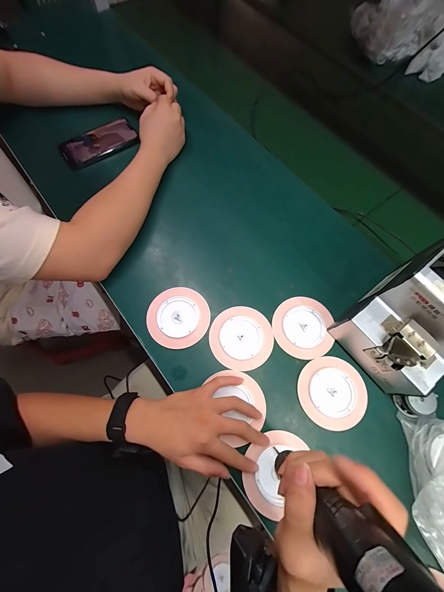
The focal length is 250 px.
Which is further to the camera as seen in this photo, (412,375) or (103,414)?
(103,414)

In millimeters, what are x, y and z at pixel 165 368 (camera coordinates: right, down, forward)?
(-87, 112, 380)

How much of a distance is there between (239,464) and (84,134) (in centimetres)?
67.9

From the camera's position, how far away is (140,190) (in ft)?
1.46

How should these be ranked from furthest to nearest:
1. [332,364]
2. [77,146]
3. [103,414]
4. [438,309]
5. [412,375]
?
[77,146], [332,364], [103,414], [412,375], [438,309]

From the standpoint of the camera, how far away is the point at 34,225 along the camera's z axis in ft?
1.08

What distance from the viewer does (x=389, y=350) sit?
31.6 centimetres

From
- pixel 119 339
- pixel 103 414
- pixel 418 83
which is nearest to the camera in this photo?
pixel 103 414

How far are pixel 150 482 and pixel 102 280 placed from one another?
0.32 m

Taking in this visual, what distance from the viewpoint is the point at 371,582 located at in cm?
11.8

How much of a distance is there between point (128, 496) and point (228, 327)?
0.26 metres

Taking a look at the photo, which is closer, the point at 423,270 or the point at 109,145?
the point at 423,270

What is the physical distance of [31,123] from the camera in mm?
542

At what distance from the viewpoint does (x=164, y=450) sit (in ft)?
1.04

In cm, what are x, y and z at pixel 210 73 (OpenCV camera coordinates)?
(-4.9, -93.1, 102.7)

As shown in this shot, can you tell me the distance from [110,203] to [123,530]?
0.45 m

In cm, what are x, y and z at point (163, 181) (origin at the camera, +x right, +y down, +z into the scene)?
(-11.7, -22.7, 48.6)

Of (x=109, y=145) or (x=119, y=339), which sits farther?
(x=119, y=339)

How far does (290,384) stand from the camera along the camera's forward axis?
1.238 feet

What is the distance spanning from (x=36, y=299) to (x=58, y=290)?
4.7 cm

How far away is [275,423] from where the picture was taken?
14.01 inches

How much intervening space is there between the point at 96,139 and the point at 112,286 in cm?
34.5

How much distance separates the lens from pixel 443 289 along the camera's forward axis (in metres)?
0.27
